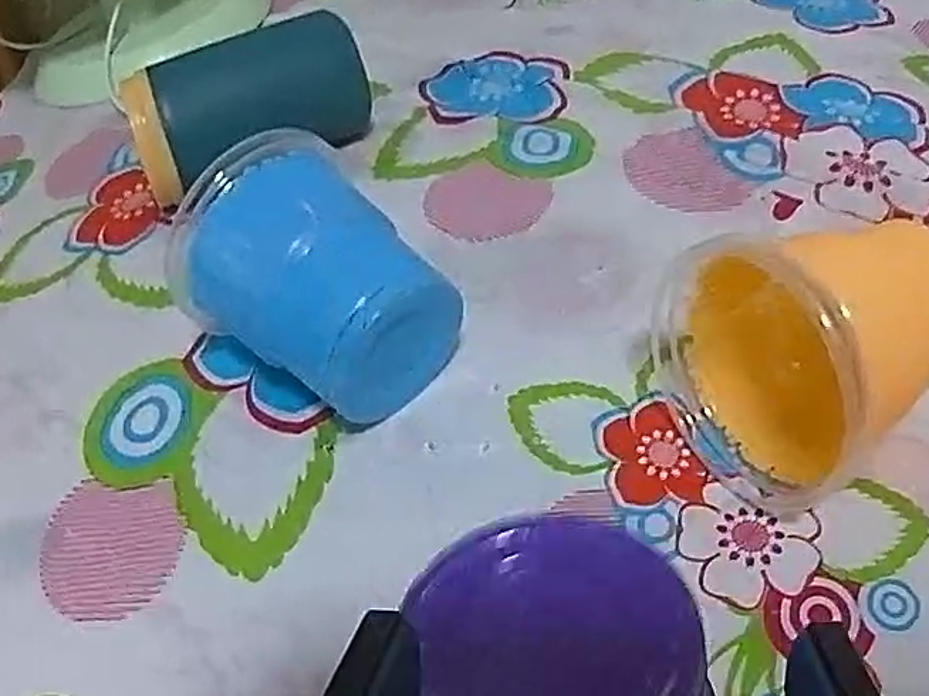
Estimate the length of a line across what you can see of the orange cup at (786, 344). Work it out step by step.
True span ≈ 9.5 cm
Endpoints: (693, 442), (906, 219)
Apparent span = √((906 - 693)² + (442 - 219)²) = 308 px
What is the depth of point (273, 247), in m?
0.249
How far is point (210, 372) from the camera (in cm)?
29.8
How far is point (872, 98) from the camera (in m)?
0.403
